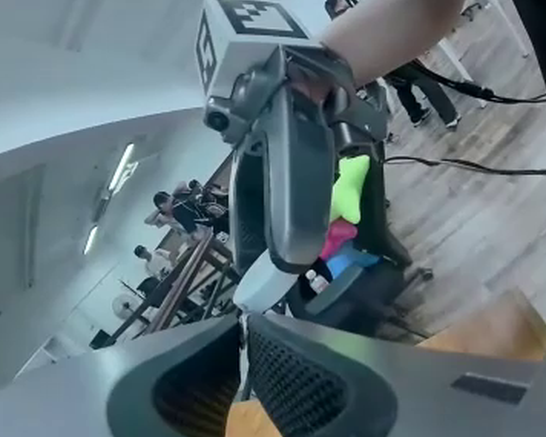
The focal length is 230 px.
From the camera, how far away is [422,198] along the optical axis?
5.258 ft

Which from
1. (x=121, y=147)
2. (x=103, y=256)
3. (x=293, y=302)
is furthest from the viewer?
(x=103, y=256)

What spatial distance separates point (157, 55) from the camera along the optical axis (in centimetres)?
298.5

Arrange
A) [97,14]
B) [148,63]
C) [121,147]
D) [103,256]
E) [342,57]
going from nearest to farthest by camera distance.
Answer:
1. [342,57]
2. [97,14]
3. [148,63]
4. [121,147]
5. [103,256]

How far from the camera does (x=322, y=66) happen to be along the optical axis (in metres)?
0.13

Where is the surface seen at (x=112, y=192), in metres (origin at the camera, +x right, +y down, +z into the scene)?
(-3.169, -0.497, 3.920)

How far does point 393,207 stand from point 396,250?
1.03 meters

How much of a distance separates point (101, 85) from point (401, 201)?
286.0 centimetres

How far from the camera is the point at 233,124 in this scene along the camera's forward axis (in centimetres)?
16.9

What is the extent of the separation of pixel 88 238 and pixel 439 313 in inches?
233.30

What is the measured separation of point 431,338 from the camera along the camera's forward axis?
1.081ft

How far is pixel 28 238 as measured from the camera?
273.5cm

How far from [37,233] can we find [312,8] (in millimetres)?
6022

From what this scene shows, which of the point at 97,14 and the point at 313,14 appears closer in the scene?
the point at 97,14

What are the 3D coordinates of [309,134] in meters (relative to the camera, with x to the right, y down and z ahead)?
(0.020, -0.045, 0.119)

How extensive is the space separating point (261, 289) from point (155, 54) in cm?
431.4

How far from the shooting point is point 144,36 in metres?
2.46

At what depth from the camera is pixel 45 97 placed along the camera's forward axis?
1.04 m

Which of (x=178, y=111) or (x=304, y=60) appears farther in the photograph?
(x=178, y=111)

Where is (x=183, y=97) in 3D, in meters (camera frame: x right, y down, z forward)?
(-1.220, -1.701, 2.821)

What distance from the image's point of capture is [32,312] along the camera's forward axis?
3270mm

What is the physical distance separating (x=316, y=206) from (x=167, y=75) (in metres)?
4.01
